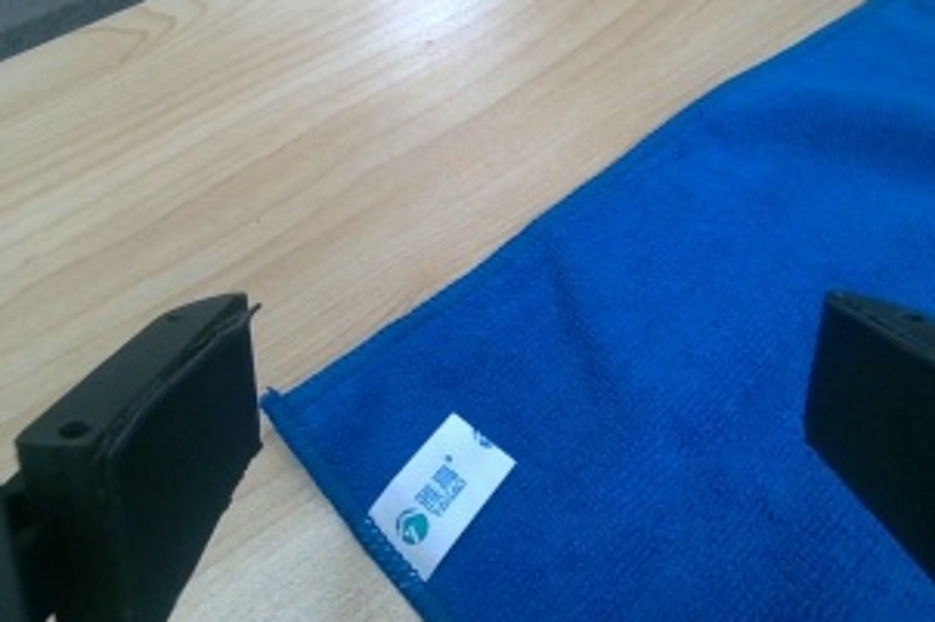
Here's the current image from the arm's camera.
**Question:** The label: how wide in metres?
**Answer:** 0.021 m

